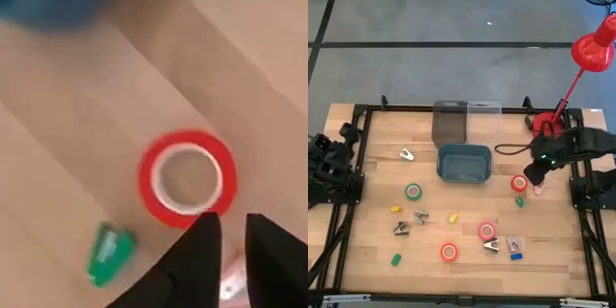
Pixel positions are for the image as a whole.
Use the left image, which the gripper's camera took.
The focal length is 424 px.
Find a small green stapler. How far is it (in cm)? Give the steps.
Pixel: (111, 251)
Endpoints: (101, 287), (120, 229)
Apparent size = sqrt((120 - 101)^2 + (287 - 229)^2) = 61 px
Physical size ≈ 3.9 cm
Depth = focal length * physical size / apparent size = 424 * 3.9 / 61 = 27.1 cm
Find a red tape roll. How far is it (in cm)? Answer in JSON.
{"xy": [187, 178], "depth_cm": 28.5}
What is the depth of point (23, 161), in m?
0.292
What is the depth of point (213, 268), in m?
0.078
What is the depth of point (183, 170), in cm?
28.5
